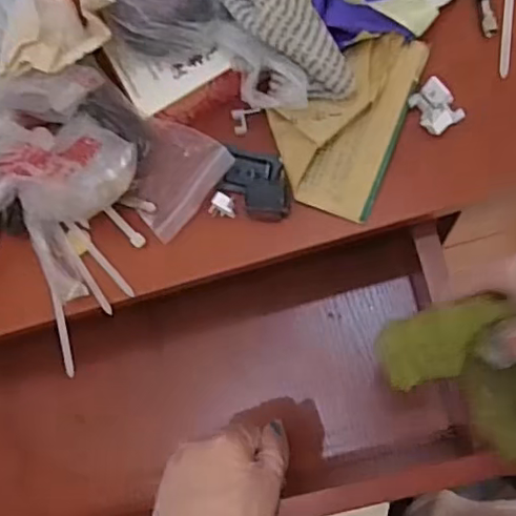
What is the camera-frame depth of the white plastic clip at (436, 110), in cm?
42.5
